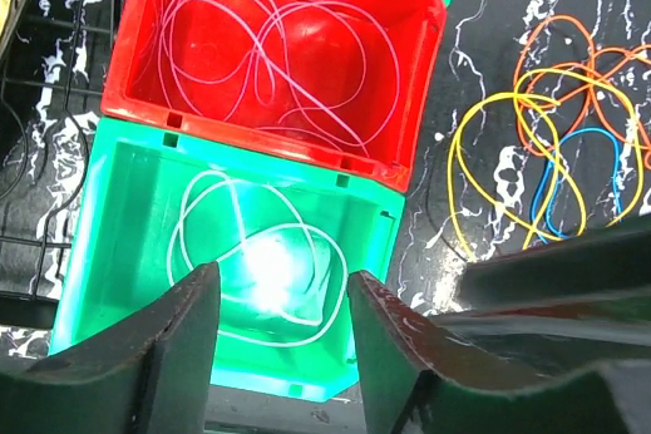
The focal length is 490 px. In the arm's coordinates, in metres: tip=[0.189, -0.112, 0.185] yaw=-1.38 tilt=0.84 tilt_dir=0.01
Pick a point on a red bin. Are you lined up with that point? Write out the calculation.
Red bin: at (143, 24)
Going straight down, the gripper lands at: (239, 233)
Offset right in the picture ≈ -0.053 m
Offset up in the picture ≈ 0.107 m
Picture right, in the arm's axes = (cos(yaw), sin(yaw)) = (cos(-1.38), sin(-1.38)) = (0.190, -0.982)
Picture up, in the arm's axes = (-sin(yaw), cos(yaw)) = (0.982, 0.190)
Move = offset right * picture right + offset up * picture up = -0.053 * (0.190, -0.982) + 0.107 * (0.982, 0.190) = (0.095, 0.072) m
New position = tip + move = (0.189, -0.112) + (0.095, 0.072) = (0.284, -0.040) m
Distance to move = sqrt(0.095^2 + 0.072^2) = 0.119 m
Lined up (within 0.02 m)? 0.119 >= 0.02, so no
